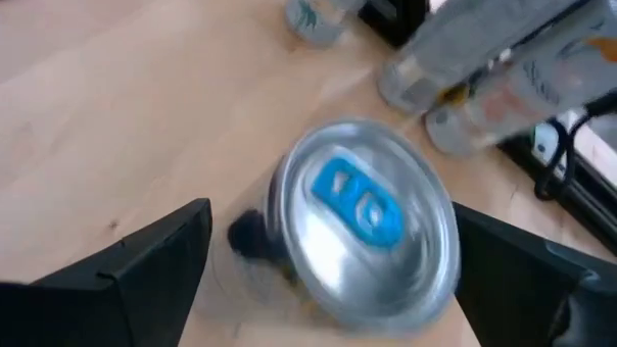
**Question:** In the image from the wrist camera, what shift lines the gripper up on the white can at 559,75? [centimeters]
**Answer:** 15.5 to the right, then 3.7 up

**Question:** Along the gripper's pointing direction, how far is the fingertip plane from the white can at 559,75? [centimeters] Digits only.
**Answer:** 11.0

